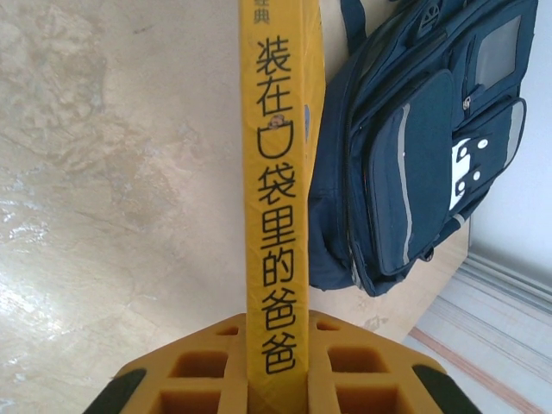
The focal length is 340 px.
- Give the depth of the yellow book relative to the camera. (Unit: cm)
Answer "none" if you can't see it.
- ~6.2 centimeters
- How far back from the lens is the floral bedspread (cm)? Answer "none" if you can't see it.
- none
- Which is closer to the camera if you compare pixel x=205, y=352 and pixel x=412, y=96?
- pixel x=205, y=352
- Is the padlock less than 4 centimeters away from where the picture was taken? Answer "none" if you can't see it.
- none
